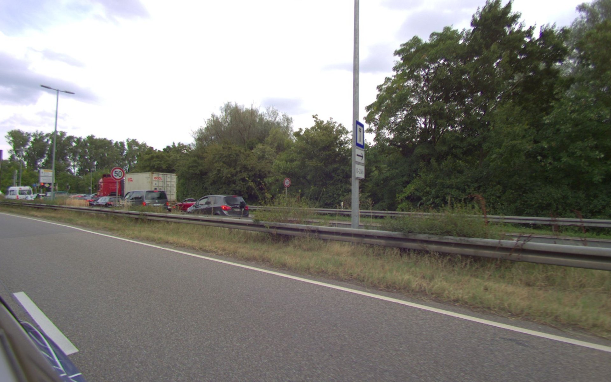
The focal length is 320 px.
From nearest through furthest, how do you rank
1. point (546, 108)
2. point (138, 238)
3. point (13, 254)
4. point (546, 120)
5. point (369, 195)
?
1. point (13, 254)
2. point (138, 238)
3. point (546, 120)
4. point (546, 108)
5. point (369, 195)

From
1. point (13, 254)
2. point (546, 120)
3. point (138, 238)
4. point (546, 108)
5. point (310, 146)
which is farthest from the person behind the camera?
point (310, 146)

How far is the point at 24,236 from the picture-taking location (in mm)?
12149

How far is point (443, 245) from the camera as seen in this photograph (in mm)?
5580

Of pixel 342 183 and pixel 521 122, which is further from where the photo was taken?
pixel 342 183

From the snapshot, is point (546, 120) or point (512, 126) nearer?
point (512, 126)

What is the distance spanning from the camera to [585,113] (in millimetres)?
16751

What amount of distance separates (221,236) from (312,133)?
25453mm

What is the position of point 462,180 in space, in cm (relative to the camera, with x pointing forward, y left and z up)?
(2096, -1068, 63)

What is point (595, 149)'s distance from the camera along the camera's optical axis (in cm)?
1742

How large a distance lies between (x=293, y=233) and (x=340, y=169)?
2045 centimetres

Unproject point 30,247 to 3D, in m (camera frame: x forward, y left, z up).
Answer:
(9.42, 8.02, -1.66)

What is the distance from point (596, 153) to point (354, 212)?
1722 cm

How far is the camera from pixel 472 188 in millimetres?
20638

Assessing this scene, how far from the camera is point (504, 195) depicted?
19565 mm

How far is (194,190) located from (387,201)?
25.6 m

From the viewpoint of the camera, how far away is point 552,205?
19.2 m

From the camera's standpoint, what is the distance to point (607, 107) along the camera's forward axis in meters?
16.4

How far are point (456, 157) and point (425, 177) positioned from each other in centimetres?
388

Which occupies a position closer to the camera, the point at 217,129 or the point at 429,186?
the point at 429,186

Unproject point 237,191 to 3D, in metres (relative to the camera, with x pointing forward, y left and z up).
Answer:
(37.45, 7.41, -0.18)

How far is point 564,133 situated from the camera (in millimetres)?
18330

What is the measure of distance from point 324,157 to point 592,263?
1160 inches
